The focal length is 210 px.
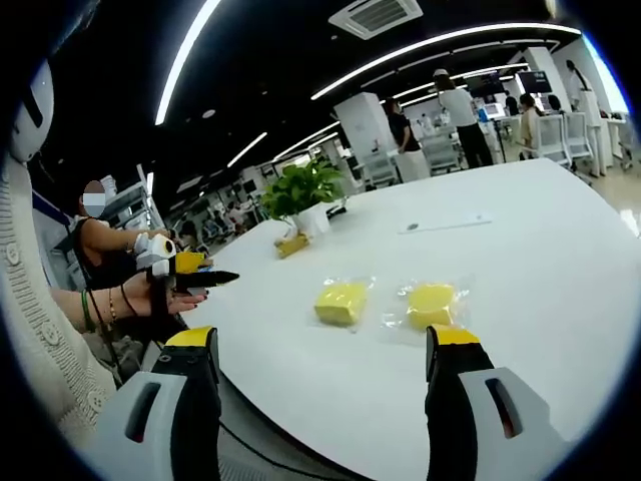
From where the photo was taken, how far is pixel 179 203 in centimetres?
503.3

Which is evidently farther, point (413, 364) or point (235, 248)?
point (235, 248)

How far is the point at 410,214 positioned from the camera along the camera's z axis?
2.295 feet

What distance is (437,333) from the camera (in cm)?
8.7

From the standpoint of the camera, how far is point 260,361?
35.4 centimetres

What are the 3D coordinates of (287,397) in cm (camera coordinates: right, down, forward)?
(-5.3, 24.9, 25.6)

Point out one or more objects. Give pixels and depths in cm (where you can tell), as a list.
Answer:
- white table [561, 271]
- potted plant [300, 195]: 79.6 cm
- squarish block [340, 301]: 38.0 cm

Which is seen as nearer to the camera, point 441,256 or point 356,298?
point 356,298

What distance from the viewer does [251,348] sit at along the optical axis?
40.2cm

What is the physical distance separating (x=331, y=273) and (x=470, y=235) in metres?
0.381

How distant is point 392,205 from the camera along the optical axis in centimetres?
87.1

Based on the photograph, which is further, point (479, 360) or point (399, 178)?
point (399, 178)

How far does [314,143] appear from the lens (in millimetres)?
5279

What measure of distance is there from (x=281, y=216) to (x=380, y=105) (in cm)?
554.1

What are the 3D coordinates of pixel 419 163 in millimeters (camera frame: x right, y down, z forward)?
(1265, -952, 2432)

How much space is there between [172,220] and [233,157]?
253.3 cm

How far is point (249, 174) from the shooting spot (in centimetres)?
539.6

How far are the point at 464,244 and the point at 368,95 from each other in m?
5.766
